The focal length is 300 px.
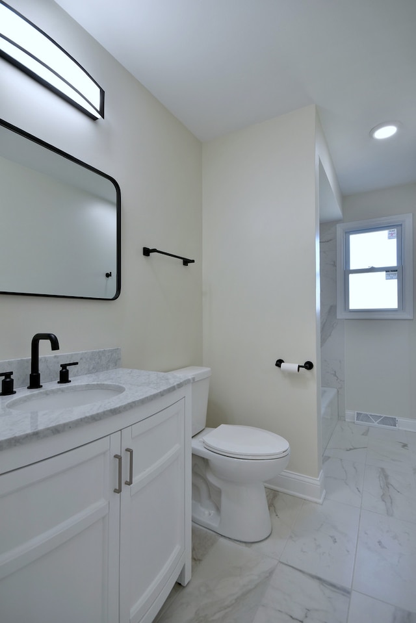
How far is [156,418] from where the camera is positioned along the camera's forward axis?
102 cm

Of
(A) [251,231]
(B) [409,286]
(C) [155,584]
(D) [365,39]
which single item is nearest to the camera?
(C) [155,584]

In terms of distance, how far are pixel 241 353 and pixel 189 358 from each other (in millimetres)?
377

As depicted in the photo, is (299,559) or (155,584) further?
(299,559)

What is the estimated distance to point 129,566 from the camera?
2.97ft

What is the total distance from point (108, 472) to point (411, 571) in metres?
1.44

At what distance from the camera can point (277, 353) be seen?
6.62 feet

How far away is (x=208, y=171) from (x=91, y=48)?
3.51ft

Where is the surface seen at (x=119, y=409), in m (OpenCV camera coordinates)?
(-0.25, 0.28, 0.84)

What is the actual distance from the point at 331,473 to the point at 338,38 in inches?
103

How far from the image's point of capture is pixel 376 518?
1670 mm

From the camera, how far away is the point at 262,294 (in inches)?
82.2

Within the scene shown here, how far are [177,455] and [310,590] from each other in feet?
2.61

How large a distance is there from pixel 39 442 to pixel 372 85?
236 cm

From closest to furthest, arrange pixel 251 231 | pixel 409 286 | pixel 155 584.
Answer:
pixel 155 584, pixel 251 231, pixel 409 286

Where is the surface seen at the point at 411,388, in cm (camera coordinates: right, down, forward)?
(203, 76, 298)

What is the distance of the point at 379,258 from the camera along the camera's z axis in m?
3.19

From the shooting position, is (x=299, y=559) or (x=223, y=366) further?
(x=223, y=366)

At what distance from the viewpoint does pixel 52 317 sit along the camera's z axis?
49.1 inches

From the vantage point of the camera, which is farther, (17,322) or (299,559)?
(299,559)

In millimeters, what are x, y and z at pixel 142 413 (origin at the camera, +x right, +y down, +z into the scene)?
(-209, 324, 952)

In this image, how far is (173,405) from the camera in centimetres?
113

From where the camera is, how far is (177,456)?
116 centimetres
